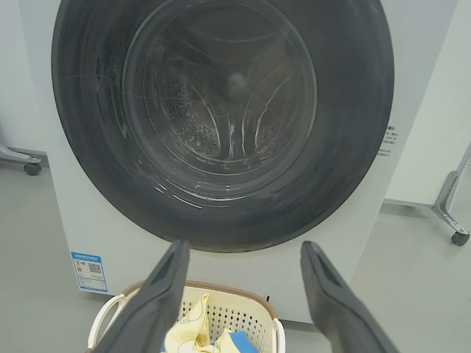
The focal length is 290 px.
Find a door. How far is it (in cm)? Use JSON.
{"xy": [220, 118], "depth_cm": 49.6}
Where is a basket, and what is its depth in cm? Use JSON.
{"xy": [273, 350], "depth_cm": 47.4}
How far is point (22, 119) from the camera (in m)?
1.18
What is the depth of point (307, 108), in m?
0.43
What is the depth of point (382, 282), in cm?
86.2
